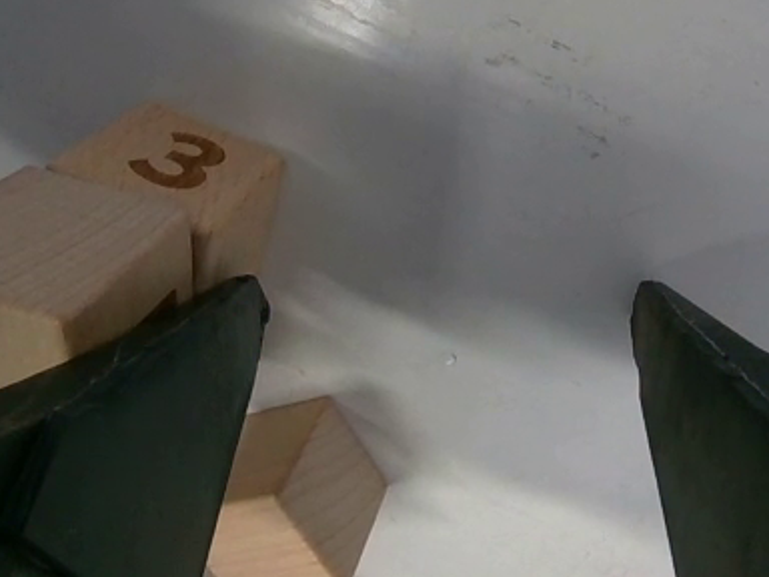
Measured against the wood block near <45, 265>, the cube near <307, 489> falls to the right in the image.
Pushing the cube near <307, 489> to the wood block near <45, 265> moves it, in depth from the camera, closer
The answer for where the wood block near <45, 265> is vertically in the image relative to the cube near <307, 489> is up.
